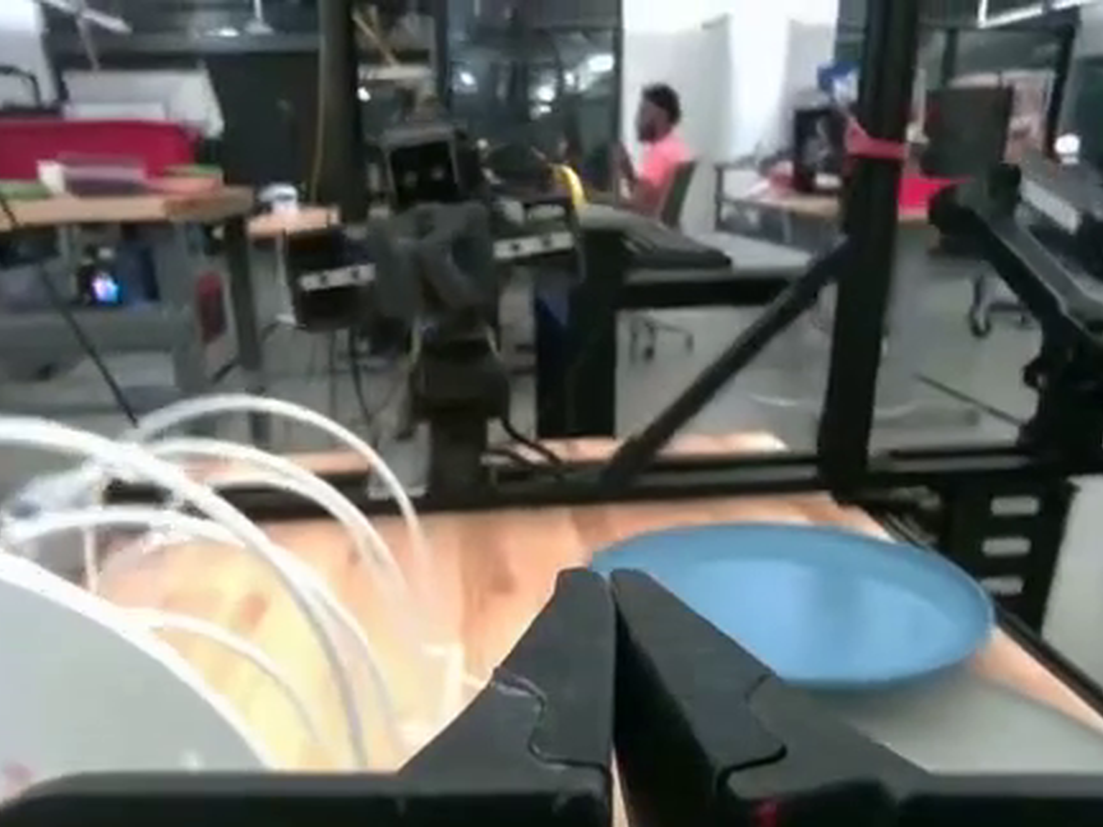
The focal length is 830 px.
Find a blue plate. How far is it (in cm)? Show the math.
Position in the image: (841, 603)
Edge pixels: (598, 554), (983, 644)
Apparent size = √((983 - 598)² + (644 - 554)²) = 395 px
Actual size ≈ 28.1 cm
Depth = focal length × actual size / apparent size = 830 × 28.1 / 395 = 59.0 cm
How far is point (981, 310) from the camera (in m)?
5.445
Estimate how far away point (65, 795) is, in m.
0.035
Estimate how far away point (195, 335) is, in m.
2.421
